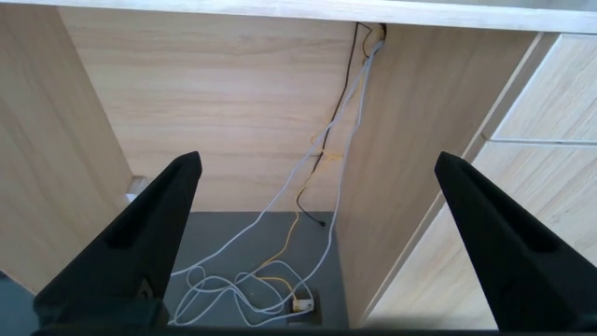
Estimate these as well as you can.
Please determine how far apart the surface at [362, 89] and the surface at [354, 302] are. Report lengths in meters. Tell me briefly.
Roughly 0.608 m.

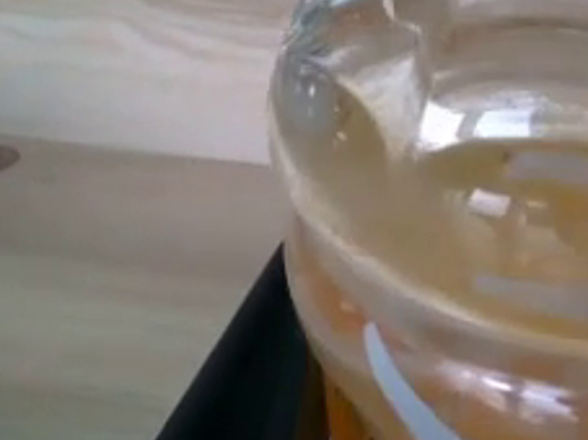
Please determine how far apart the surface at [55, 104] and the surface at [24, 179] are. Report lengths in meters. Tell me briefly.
Roughly 0.054 m.

